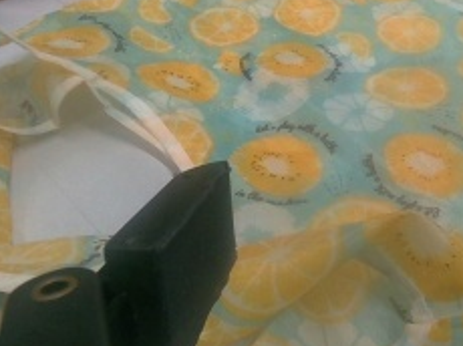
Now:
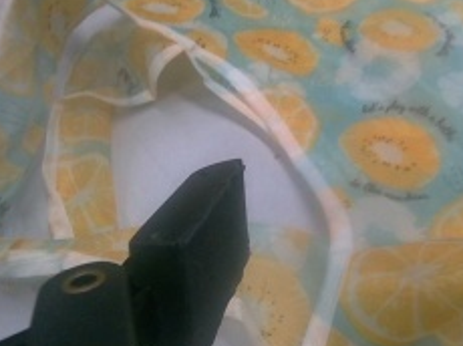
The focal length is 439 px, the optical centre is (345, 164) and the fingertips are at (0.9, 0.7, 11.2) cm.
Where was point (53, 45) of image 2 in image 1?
out of view
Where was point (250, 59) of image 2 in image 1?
[151, 88]
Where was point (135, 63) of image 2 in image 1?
[38, 95]
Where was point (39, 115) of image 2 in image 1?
out of view
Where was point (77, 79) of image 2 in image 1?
out of view
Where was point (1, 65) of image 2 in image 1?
out of view
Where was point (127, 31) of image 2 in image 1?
[30, 65]
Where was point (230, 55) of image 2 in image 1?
[131, 85]
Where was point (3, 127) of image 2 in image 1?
out of view
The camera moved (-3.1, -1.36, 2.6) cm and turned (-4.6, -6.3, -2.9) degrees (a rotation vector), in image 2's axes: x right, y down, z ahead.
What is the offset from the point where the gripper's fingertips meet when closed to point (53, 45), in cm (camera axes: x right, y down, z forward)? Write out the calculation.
Same point in image 1: out of view, so can't triangulate
Depth by eye ≈ 22.3 cm
Right of the camera ≈ -15.0 cm
Down from the camera ≈ -6.1 cm
From the fingertips = (right, down, depth) - fingertips = (-15.0, -6.1, 22.3) - (0.9, 0.7, 11.2) = (-15.9, -6.8, 11.1) cm
If I closed now, would that point be between the fingertips? no
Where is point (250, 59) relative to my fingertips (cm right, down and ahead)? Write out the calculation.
Same point in image 1: (151, 88)
Lens distortion: small
Without the rotation = (151, 88) rotated by (4.6, 6.3, 2.9) degrees = (208, 47)
Shift in x = 208 - 250 = -42 px
Pixels from centre = 208 - 345 = -137 px
Depth = (focal length · move right - pixels from centre · move ahead) / shift = (439 · (-3.1) - (-137) · 2.6) / (-42) = (-1360.9 - (-356.2)) / (-42) = -1004.7 / (-42) = 23.9 cm
Right of the camera = (x - centre x) · depth / focal length = (250 - 345) · 23.9 / 439 = -5.2 cm
Down from the camera = (y - centre y) · depth / focal length = (59 - 164) · 23.9 / 439 = -5.7 cm
From the fingertips = (right, down, depth) - fingertips = (-5.2, -5.7, 23.9) - (0.9, 0.7, 11.2) = (-6.1, -6.4, 12.7) cm
If I closed now, would that point be between the fingertips? no
